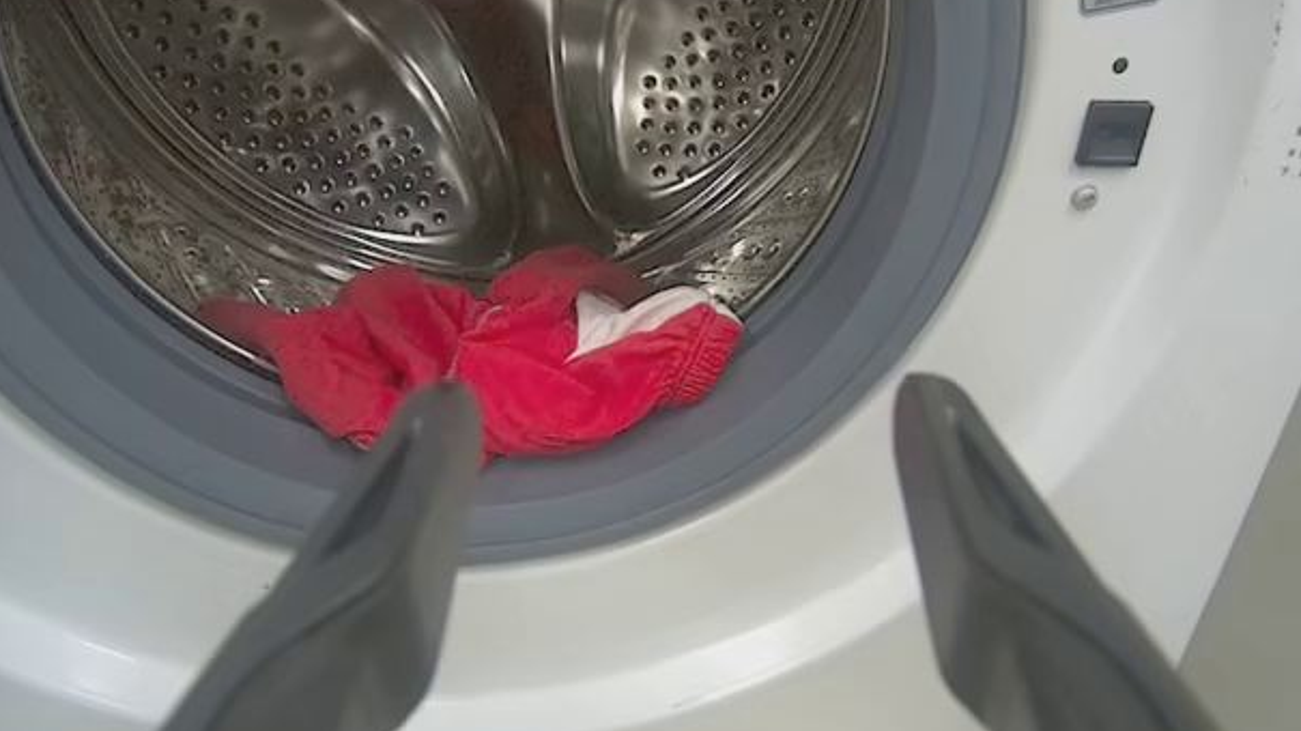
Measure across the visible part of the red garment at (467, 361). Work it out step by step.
True size ~ 17.0 cm
Edges: (284, 382), (741, 330)
Size in the image = sqrt((741 - 284)**2 + (382 - 330)**2) = 460 px
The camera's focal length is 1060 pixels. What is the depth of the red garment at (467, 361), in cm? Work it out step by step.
Depth = focal length * true size / size in the image = 1060 * 17.0 / 460 = 39.2 cm
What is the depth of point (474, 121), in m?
0.659
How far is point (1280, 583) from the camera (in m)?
0.775
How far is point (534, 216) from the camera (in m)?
0.682
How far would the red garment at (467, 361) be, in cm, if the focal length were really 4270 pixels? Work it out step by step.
Depth = focal length * true size / size in the image = 4270 * 17.0 / 460 = 157.8 cm
